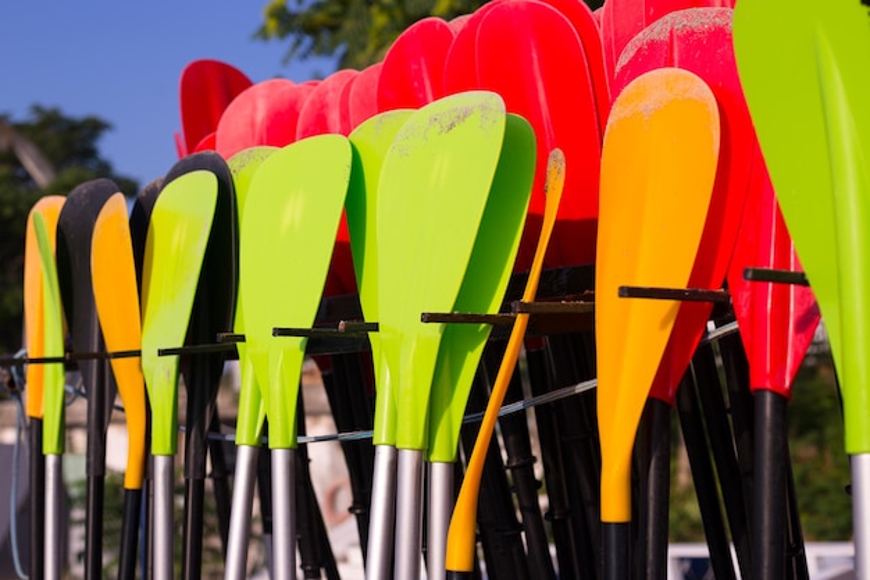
| straight-line distance the neon pink blade near (770, 302) to the red paddle blade near (733, 167) | 0.18 m |
| the yellow paddle blade near (645, 248) camera range | 2.11 m |
| the neon pink blade near (770, 302) depth value | 2.04 m |
| the bright green blade near (428, 238) observed depth | 2.33 m |
| camera range to the red paddle blade near (733, 167) | 2.13 m |
| the point at (502, 64) compared to the point at (730, 220), nearer | the point at (730, 220) |
| the point at (200, 399) range from camera | 2.83 m |
